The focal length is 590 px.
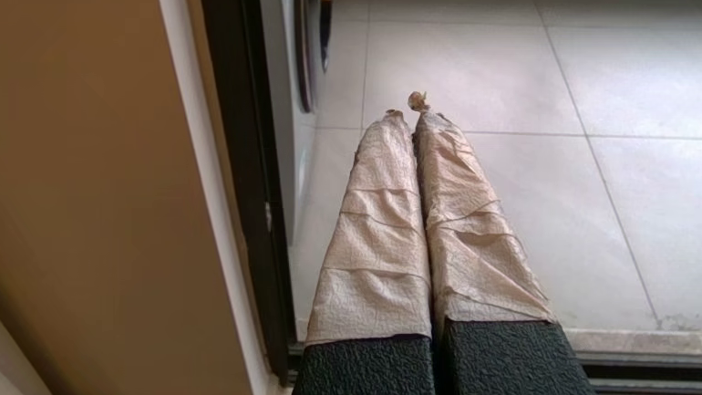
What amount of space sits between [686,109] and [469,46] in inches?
24.55

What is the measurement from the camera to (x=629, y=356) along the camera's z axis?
1066mm

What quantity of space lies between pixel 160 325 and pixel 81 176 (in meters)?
0.23

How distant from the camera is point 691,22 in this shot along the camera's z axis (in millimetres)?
1808

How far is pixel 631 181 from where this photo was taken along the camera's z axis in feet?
4.69

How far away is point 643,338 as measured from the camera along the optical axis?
1.09m

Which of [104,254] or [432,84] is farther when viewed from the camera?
[432,84]

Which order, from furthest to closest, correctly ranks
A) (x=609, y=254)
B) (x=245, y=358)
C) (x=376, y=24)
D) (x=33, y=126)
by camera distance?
(x=376, y=24) → (x=609, y=254) → (x=245, y=358) → (x=33, y=126)

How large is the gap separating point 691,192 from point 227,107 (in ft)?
4.08

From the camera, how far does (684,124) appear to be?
1536 mm

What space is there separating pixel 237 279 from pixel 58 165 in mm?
252

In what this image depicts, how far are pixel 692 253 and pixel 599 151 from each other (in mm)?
334

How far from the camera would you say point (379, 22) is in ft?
6.14

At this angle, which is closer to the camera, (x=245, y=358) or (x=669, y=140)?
(x=245, y=358)

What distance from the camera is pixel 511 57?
174.2cm

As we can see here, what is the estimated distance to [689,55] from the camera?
1.72 meters

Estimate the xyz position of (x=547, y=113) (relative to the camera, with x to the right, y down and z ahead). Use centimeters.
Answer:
(53.5, -22.8, 159.1)

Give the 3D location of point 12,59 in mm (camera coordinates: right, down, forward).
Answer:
(-255, -104, 441)

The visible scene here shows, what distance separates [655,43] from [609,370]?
114.6 centimetres

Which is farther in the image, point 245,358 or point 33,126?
point 245,358

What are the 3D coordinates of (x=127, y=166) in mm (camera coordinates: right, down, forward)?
(-194, -27, 517)

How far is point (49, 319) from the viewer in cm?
67.6

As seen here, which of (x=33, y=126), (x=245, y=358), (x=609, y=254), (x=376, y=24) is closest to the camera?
(x=33, y=126)
